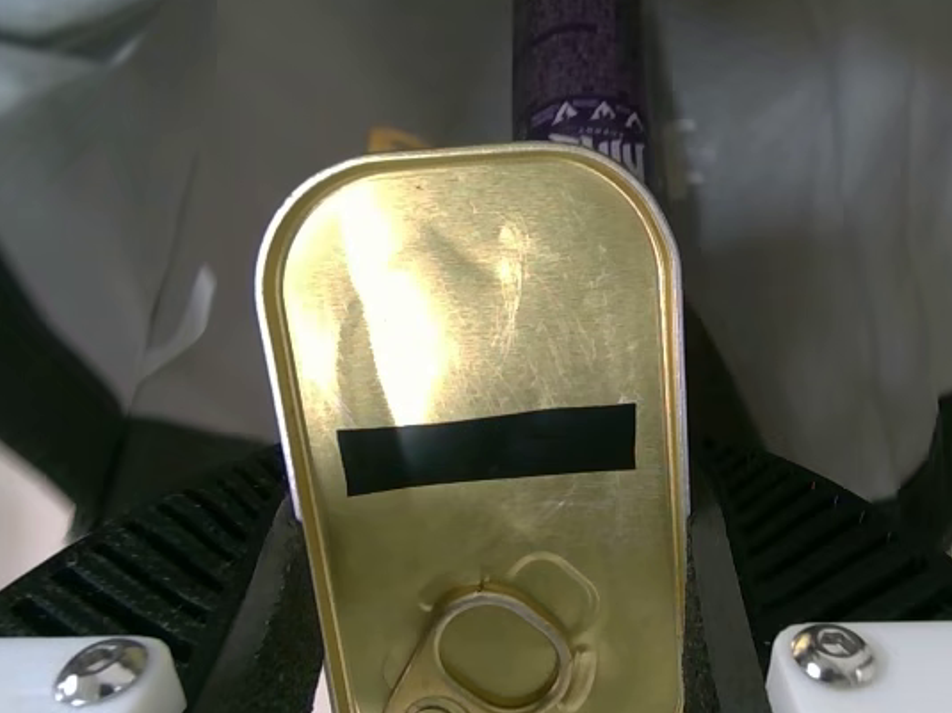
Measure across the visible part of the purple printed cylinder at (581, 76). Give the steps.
True span ~ 5.2 cm
Opposite edges: (513, 76), (643, 76)
Span in the image = 643 - 513 = 130 px
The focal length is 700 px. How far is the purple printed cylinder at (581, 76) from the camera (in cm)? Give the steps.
Distance = focal length * true span / span in the image = 700 * 5.2 / 130 = 28.0 cm
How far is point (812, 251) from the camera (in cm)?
28.3
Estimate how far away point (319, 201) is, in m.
0.091
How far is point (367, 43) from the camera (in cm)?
33.2
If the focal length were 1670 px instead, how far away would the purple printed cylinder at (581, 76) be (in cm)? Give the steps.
Distance = focal length * true span / span in the image = 1670 * 5.2 / 130 = 66.8 cm
